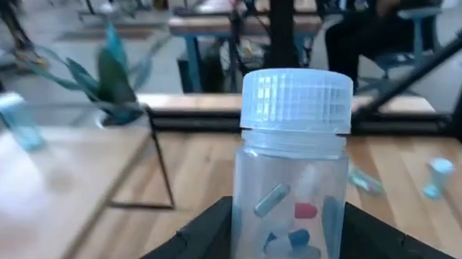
Operator: With the gripper opened to 0.03 m, will the white cap at (296, 99) fit between the fingers?
Robot: yes
Operator: Please tell me how long the white cap at (296, 99) is. Use metres. No need to be exact.
Robot: Based on the photo, the length of the white cap at (296, 99) is estimated at 0.03 m.
Operator: If I'm looking through this camera, how far away is the white cap at (296, 99) (metres)? No need to be exact.
Robot: The distance from the camera to the white cap at (296, 99) comes out to 0.08 m.
